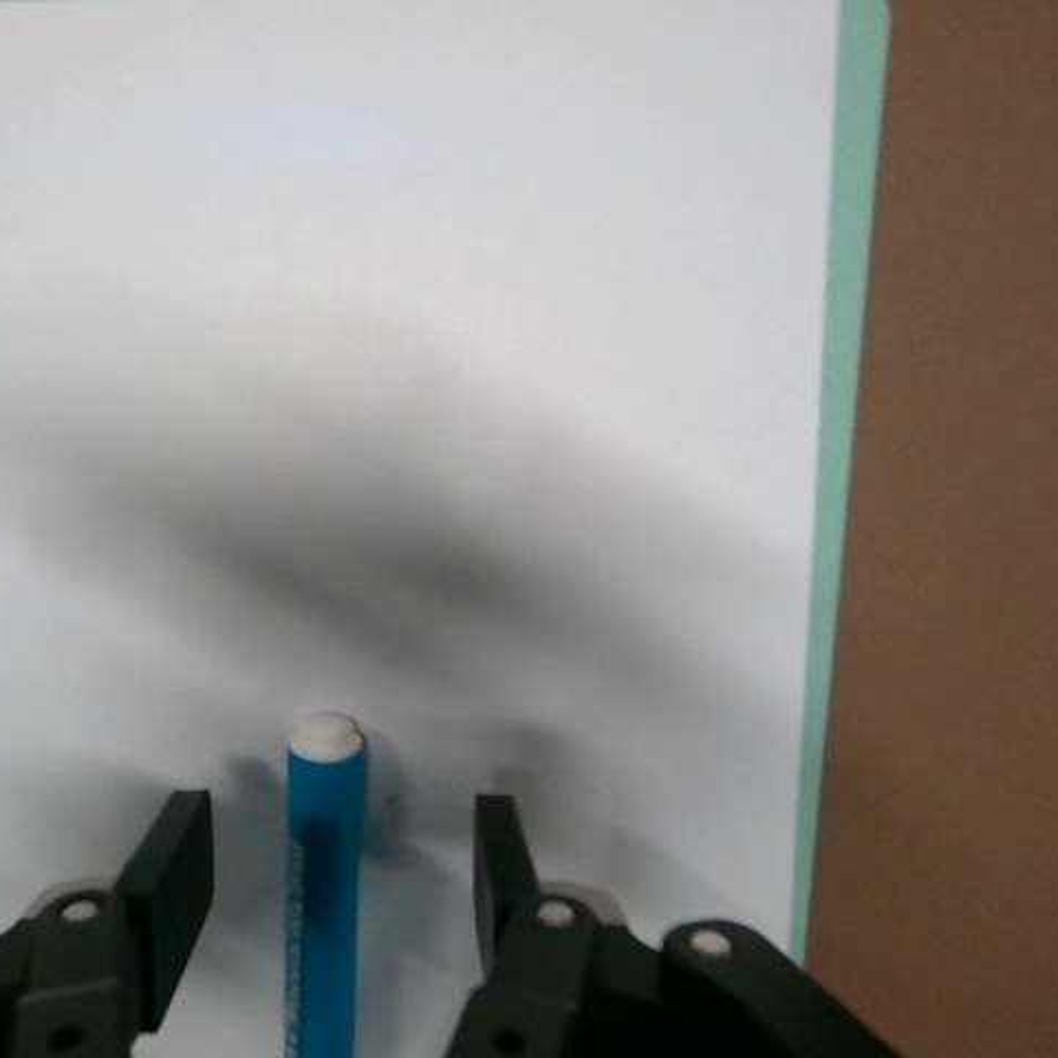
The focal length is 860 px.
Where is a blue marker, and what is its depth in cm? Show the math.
Location: (327, 743)
Endpoints: (289, 884), (358, 884)
Apparent size = 358 - 289 = 69 px
Physical size ≈ 1.4 cm
Distance = focal length × physical size / apparent size = 860 × 1.4 / 69 = 17.4 cm
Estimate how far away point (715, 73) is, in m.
0.167
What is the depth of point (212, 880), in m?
0.163
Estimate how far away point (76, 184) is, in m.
0.173
